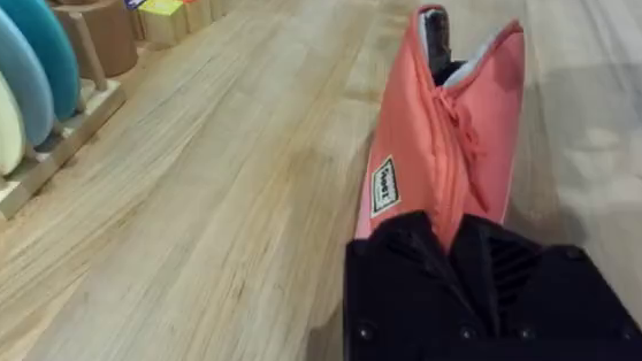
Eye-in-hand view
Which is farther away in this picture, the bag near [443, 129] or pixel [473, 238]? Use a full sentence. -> In terms of distance to the camera, between the bag near [443, 129] and pixel [473, 238] the larger belongs to the bag near [443, 129].
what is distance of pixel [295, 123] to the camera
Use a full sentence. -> By my estimate, pixel [295, 123] is 13.2 in from the camera.
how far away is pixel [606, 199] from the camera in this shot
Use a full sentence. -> By my estimate, pixel [606, 199] is 12.2 in from the camera.
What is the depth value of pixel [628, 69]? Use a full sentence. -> The distance from the camera to pixel [628, 69] is 17.9 in.
